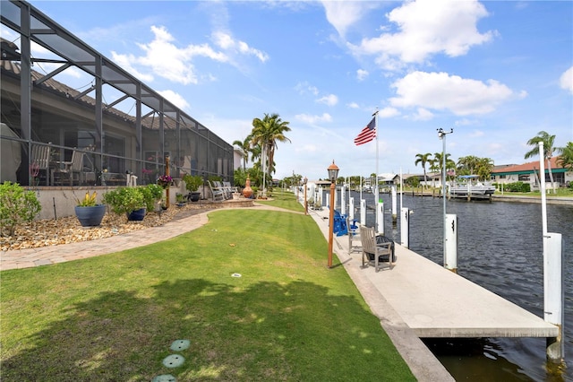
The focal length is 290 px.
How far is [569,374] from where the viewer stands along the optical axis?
4531 millimetres

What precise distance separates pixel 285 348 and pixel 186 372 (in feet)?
3.64

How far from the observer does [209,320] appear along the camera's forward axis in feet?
12.3

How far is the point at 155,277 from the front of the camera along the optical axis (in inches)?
192

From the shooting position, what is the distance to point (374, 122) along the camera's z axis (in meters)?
15.0

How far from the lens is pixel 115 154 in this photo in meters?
12.7

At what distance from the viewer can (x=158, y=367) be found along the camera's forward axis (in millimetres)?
2789

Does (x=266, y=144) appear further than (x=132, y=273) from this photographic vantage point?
Yes

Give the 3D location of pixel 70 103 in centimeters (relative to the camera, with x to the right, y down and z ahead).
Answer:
(-978, -395, 1300)

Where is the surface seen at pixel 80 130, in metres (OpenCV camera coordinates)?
(-8.92, -2.61, 12.43)

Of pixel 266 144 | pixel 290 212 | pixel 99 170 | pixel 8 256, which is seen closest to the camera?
pixel 8 256

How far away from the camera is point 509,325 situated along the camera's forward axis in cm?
457

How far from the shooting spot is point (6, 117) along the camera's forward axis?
8.57 metres

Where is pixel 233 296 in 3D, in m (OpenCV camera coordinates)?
(-0.84, 1.67, 4.55)

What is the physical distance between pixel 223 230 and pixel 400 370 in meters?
7.23

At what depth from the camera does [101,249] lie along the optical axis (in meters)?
6.18

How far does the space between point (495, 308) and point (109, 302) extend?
20.9 feet

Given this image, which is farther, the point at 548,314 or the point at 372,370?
the point at 548,314

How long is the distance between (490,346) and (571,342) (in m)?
2.13

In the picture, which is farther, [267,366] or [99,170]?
[99,170]

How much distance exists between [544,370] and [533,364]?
164 mm

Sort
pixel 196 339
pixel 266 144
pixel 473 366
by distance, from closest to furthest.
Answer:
pixel 196 339 → pixel 473 366 → pixel 266 144

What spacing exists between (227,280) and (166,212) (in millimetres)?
9096
